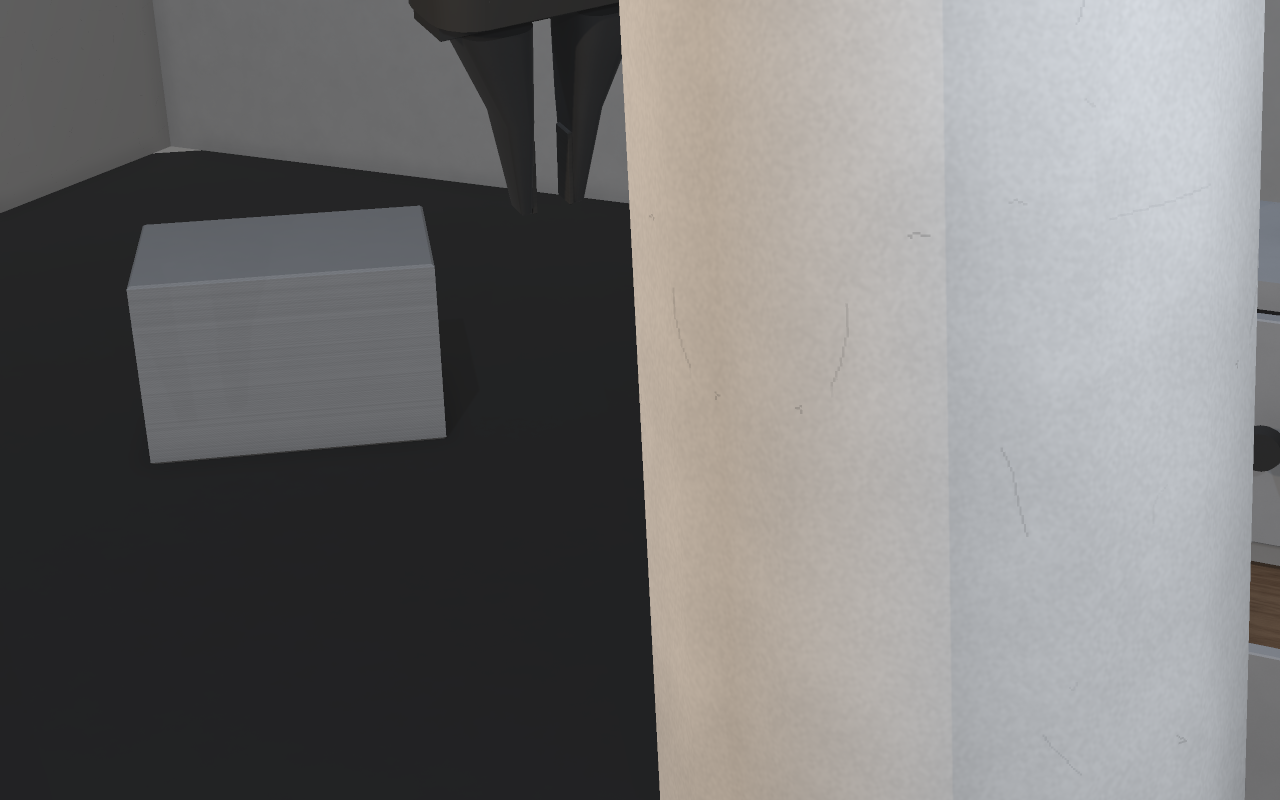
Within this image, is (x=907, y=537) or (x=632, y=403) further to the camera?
(x=632, y=403)

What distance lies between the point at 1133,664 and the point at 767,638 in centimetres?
4.1

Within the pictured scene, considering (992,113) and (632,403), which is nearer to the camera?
(992,113)

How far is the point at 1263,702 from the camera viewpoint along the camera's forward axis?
1065mm

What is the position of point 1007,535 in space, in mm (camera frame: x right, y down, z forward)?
(40, 15, 202)

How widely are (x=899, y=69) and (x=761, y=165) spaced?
0.73 inches

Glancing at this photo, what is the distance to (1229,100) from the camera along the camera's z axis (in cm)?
20.4

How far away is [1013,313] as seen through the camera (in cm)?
19.6

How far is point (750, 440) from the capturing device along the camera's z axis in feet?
0.688

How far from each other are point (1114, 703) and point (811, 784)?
0.117 feet

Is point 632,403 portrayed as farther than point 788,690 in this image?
Yes

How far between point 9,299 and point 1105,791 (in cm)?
362.6

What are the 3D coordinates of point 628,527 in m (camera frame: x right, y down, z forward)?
(-0.017, 0.183, 2.653)

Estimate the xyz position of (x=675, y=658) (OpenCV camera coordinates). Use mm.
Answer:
(4, 32, 232)

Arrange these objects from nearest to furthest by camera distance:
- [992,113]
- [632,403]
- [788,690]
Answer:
1. [992,113]
2. [788,690]
3. [632,403]

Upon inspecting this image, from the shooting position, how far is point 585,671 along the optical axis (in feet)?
7.541

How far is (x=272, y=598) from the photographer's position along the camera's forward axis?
248.5cm

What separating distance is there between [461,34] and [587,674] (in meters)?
1.709

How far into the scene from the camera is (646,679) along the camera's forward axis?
2.278 m

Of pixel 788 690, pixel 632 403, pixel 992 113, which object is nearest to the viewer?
pixel 992 113

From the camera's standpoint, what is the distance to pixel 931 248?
0.194m

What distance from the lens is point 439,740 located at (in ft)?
7.105

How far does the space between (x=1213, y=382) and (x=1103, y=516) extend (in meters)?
0.021
